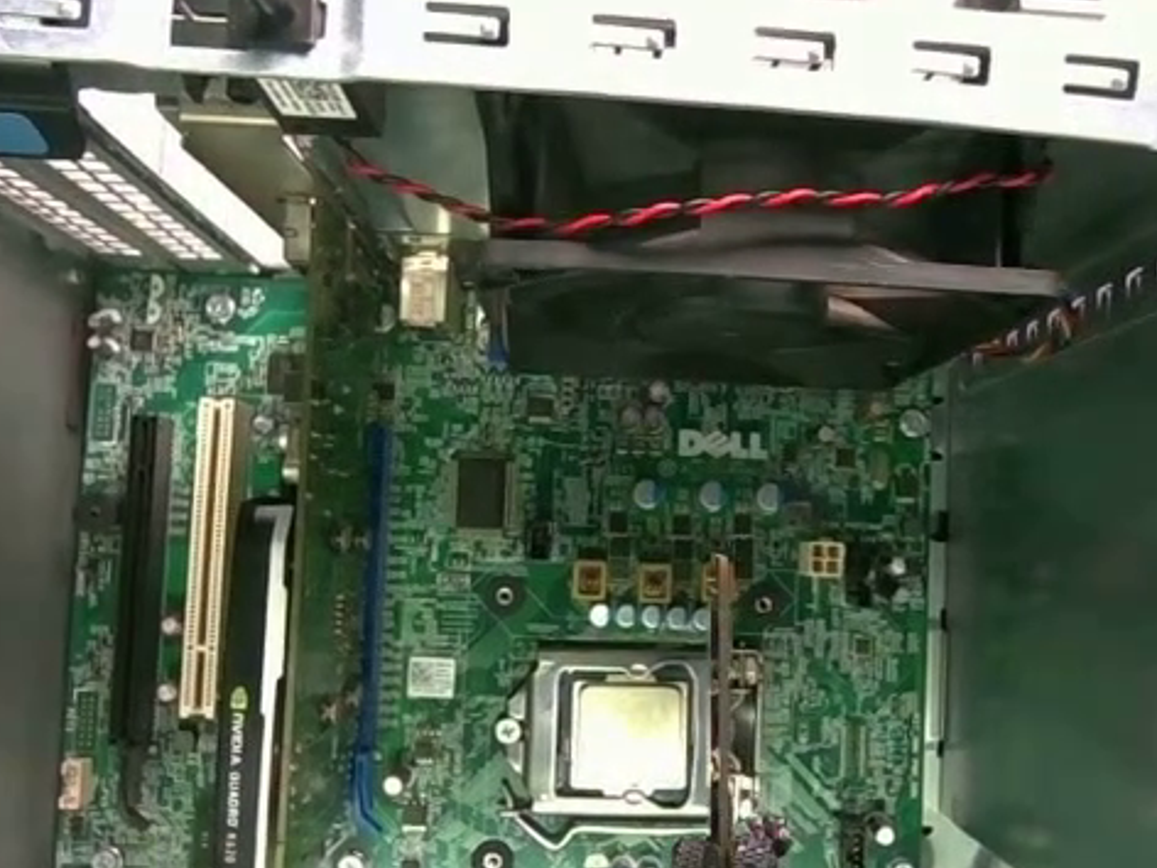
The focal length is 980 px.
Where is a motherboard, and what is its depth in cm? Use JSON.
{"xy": [390, 680], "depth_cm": 27.5}
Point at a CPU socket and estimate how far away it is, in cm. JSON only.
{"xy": [614, 741], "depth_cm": 27.4}
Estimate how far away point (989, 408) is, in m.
0.272
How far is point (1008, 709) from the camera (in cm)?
25.3
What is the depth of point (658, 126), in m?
0.141
